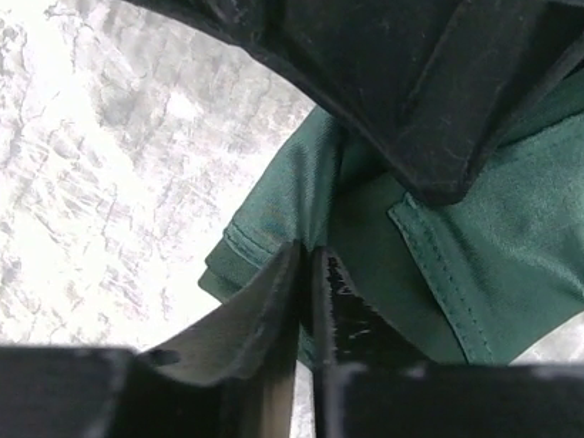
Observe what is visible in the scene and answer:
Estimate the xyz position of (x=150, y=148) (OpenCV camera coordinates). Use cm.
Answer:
(-4.4, -2.2, 17.6)

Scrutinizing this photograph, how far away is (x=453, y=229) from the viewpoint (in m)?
0.160

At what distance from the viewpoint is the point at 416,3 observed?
10.2cm

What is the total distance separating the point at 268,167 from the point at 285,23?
61 millimetres

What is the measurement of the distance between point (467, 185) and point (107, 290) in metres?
0.119

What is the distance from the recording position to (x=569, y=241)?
0.154 metres

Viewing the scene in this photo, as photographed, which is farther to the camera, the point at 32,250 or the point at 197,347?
the point at 32,250

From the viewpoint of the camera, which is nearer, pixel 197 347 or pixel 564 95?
pixel 197 347

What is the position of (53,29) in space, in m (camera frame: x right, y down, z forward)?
(-0.073, -0.059, 0.173)

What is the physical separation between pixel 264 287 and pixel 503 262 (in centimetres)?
8.1

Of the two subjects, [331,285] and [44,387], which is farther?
[331,285]

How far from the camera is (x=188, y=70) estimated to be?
169 millimetres

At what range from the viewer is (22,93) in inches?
7.03

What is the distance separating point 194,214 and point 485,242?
89 mm

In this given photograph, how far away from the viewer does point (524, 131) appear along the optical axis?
154 millimetres

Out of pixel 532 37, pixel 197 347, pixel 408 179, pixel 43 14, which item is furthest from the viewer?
pixel 43 14

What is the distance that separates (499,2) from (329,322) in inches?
2.59

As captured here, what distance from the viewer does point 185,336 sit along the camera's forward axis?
88mm

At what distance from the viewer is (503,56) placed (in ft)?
0.354

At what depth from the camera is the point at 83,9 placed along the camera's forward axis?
0.171 metres

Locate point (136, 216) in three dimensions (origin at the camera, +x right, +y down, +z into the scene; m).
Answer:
(-0.049, -0.001, 0.181)

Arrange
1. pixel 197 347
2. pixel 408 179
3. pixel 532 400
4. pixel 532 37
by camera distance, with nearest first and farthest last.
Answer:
pixel 532 400, pixel 197 347, pixel 532 37, pixel 408 179

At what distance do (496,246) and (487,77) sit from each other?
6.1cm
